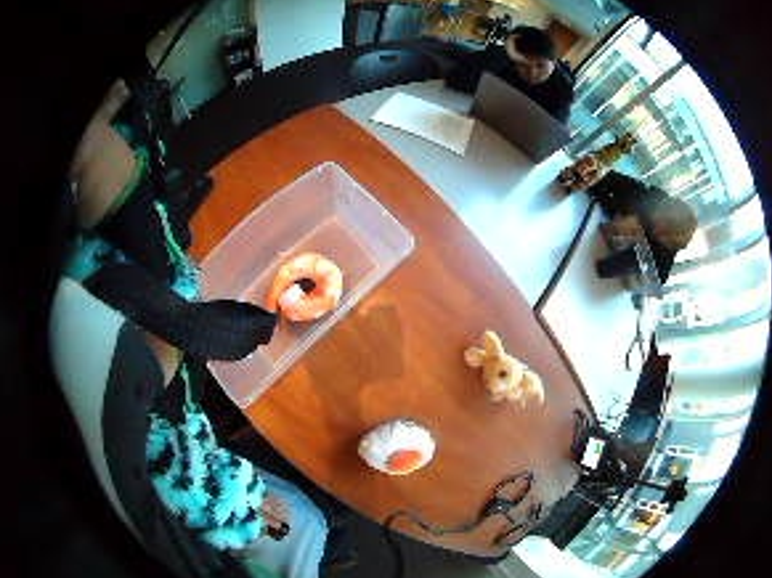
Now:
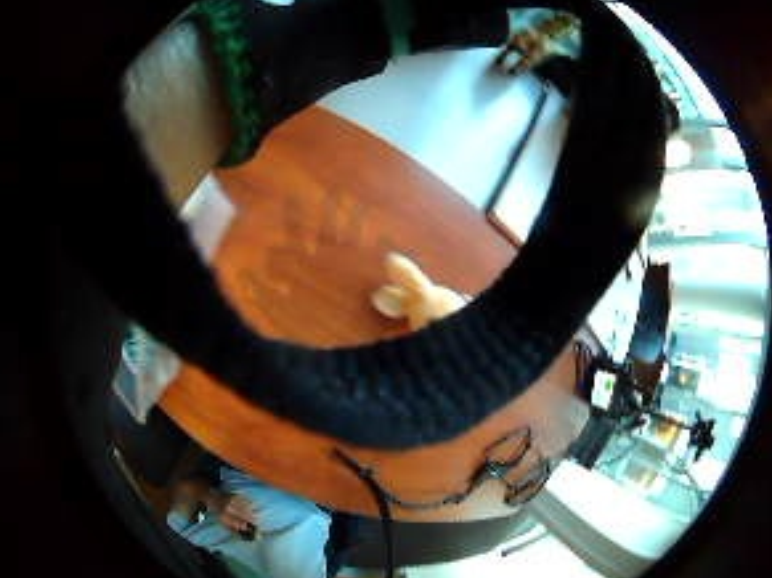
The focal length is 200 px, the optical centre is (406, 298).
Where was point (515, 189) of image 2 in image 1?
[559, 295]
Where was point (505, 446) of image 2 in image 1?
[511, 486]
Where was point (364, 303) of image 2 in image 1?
[459, 354]
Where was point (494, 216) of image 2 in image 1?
[540, 314]
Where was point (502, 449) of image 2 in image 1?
[509, 488]
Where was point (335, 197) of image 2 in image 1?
[454, 281]
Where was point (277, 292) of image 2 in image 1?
[404, 333]
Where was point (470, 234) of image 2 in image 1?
[524, 323]
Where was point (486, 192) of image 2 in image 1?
[537, 293]
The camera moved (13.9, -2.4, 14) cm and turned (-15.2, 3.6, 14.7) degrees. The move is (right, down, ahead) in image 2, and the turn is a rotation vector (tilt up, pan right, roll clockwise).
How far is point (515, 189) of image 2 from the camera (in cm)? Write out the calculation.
In image 1: (559, 295)
Lens distortion: too large to triangulate
Depth by eye ≈ 29.2 cm
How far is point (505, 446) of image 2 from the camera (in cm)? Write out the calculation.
In image 1: (511, 486)
Lens distortion: too large to triangulate
Depth by eye ≈ 35.8 cm
